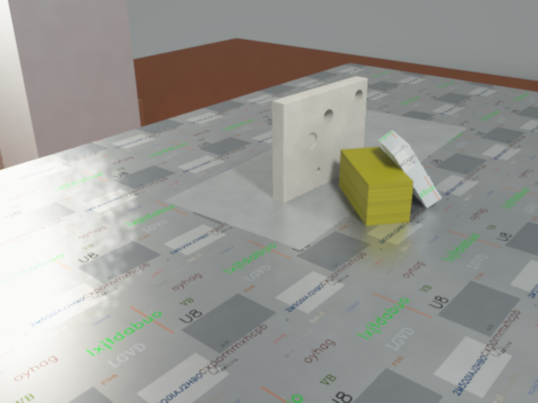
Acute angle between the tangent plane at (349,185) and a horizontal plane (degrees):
90°
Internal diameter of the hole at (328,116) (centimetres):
2 cm
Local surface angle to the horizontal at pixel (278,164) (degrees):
90°
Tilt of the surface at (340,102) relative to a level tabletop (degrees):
90°
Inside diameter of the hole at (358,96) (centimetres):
2 cm
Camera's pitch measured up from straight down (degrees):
64°
